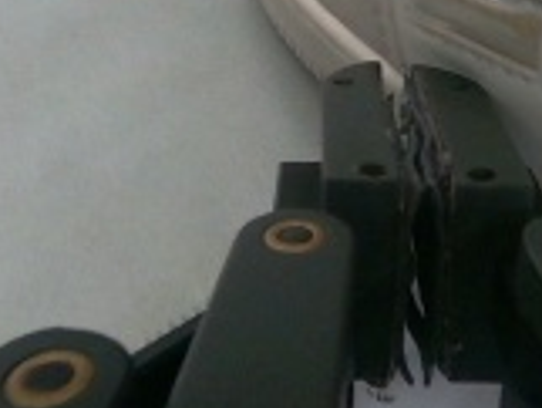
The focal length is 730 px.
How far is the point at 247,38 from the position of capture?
13.9cm

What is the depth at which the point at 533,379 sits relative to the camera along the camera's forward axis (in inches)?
2.91

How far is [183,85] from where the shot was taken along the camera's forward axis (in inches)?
5.46

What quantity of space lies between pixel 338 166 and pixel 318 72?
0.049 metres

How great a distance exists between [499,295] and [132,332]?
0.216 ft

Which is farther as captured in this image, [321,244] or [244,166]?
[244,166]

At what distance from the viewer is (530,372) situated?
0.244 feet

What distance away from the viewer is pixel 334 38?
0.124 meters

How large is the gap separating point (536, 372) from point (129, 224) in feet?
0.256

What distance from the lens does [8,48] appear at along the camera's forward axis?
5.70 inches

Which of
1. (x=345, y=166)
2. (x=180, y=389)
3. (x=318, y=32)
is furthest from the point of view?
(x=318, y=32)

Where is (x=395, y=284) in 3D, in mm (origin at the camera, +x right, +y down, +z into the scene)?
(15, 9, 84)

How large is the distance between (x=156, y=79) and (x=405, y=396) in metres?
0.072

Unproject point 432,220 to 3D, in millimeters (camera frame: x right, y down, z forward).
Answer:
(19, 2, 87)

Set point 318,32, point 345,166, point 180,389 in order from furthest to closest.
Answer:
point 318,32
point 345,166
point 180,389

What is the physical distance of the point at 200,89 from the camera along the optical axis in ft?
0.453

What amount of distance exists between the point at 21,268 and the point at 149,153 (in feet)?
0.094

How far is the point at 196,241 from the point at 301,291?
0.063m

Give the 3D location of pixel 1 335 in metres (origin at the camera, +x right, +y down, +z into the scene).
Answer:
(-0.043, 0.021, 0.127)

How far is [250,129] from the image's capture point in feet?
0.441

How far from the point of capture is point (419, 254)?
90 millimetres

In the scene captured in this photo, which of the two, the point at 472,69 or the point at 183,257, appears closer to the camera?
the point at 472,69
